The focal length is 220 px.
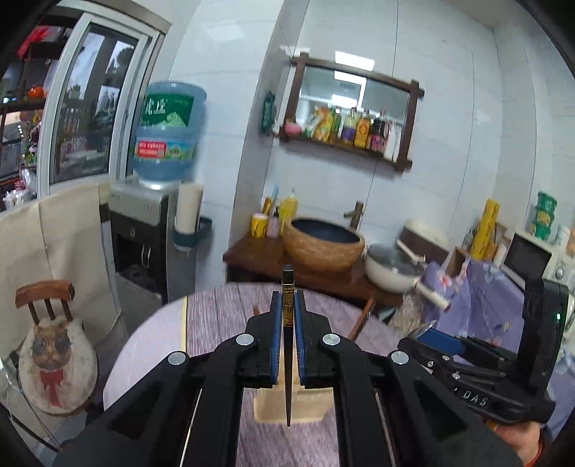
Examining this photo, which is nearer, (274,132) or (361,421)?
(361,421)

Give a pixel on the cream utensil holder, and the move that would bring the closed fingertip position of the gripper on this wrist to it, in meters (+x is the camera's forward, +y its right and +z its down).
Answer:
(273,406), offset (0.137, -0.022, 0.218)

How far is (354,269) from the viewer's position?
39.62 inches

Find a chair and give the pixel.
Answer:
[54,345]

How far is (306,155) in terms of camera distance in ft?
3.798

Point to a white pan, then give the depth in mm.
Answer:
[392, 269], 799 mm

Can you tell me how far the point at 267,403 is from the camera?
0.863 feet

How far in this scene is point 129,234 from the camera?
70.3 cm

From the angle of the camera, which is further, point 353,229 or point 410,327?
point 353,229

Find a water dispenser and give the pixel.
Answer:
(144, 244)

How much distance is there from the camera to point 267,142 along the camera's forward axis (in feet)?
3.538

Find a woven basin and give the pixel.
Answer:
[323,244]

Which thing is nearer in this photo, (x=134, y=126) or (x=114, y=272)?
(x=134, y=126)

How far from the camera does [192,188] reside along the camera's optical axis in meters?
0.676

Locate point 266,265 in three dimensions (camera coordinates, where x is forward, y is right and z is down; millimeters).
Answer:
(893, -89, 98)

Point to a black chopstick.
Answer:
(288, 363)

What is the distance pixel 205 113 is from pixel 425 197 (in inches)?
48.61

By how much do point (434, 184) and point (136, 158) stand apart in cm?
149.5

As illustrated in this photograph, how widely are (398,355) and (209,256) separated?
1019mm

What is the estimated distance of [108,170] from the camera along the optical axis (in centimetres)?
67.0

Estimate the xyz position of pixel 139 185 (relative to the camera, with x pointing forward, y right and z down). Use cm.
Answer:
(68.5, -57.0, -21.3)

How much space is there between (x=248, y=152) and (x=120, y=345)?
1205 millimetres

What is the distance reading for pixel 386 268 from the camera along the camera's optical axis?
0.809m
